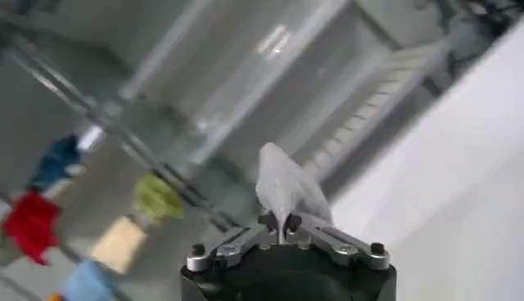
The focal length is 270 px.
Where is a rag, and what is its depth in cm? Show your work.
Location: (157, 196)
Endpoints: (135, 184), (178, 218)
Apparent size = √((178 - 135)² + (218 - 184)²) = 55 px
Actual size ≈ 20.5 cm
Distance = focal length · actual size / apparent size = 270 · 20.5 / 55 = 100.6 cm
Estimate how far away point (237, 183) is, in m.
1.313
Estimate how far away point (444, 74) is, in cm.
128.4
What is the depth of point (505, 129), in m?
0.388
